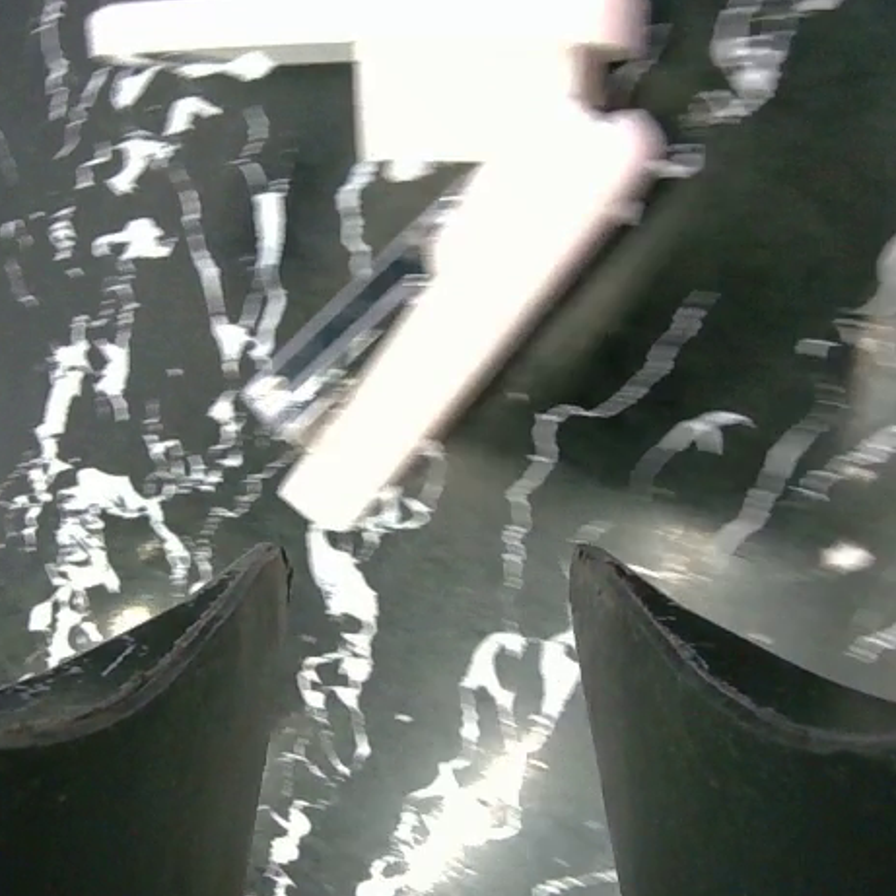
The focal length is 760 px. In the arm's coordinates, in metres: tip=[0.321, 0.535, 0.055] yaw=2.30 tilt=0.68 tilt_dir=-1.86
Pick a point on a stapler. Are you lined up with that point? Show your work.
Stapler: pixel (496, 88)
Going straight down, the gripper lands at: (495, 508)
Offset right in the picture ≈ 0.011 m
Offset up in the picture ≈ 0.086 m
Picture right, in the arm's axes = (cos(yaw), sin(yaw)) = (cos(2.30), sin(2.30)) = (-0.666, 0.746)
Picture up, in the arm's axes = (-sin(yaw), cos(yaw)) = (-0.746, -0.666)
Move = offset right × picture right + offset up × picture up = 0.011 × (-0.666, 0.746) + 0.086 × (-0.746, -0.666) = (-0.071, -0.049) m
Goal = tip + move = (0.321, 0.535) + (-0.071, -0.049) = (0.250, 0.486) m
Length of the move = √((-0.071)² + (-0.049)²) = 0.086 m
Lined up (within 0.02 m)? 0.086 ≥ 0.02, so no
